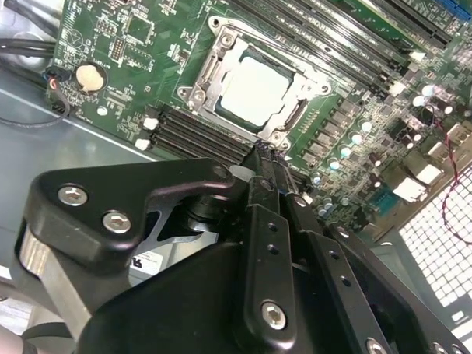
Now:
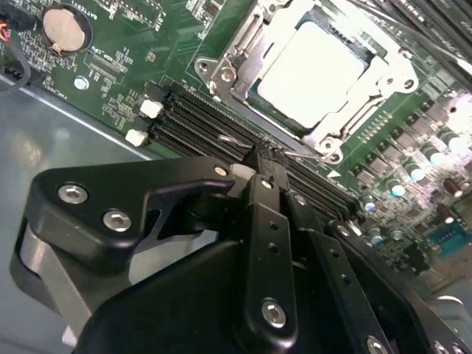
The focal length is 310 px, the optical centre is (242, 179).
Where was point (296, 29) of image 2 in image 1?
[240, 62]
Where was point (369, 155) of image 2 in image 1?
[309, 141]
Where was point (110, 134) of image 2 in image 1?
[123, 144]
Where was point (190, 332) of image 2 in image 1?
on the gripper
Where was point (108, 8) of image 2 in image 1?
[117, 60]
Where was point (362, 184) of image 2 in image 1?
[309, 163]
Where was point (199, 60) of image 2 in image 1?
[180, 88]
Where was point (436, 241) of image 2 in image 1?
[375, 203]
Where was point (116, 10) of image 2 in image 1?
[122, 61]
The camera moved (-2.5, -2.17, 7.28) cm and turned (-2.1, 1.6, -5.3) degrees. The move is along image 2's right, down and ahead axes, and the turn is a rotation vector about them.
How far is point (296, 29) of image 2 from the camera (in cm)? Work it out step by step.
Match in image 1: (240, 62)
Lens distortion: small
Corrected for the turn = (240, 62) rotated by (2.1, -1.6, 5.3) degrees = (243, 49)
Shift in x = 243 - 296 = -53 px
Pixels from centre = 243 - 242 = 1 px
Depth = (focal length · move right - pixels from centre · move ahead) / shift = (310 · (-2.5) - 1 · 7.28) / (-53) = (-775 - 7.28) / (-53) = -782.28 / (-53) = 14.8 cm
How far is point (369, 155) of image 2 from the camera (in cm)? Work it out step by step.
Match in image 1: (309, 141)
Lens distortion: small
Corrected for the turn = (309, 141) rotated by (2.1, -1.6, 5.3) degrees = (304, 136)
Shift in x = 304 - 369 = -65 px
Pixels from centre = 304 - 242 = 62 px
Depth = (focal length · move right - pixels from centre · move ahead) / shift = (310 · (-2.5) - 62 · 7.28) / (-65) = (-775 - 451.36) / (-65) = -1226.36 / (-65) = 18.9 cm
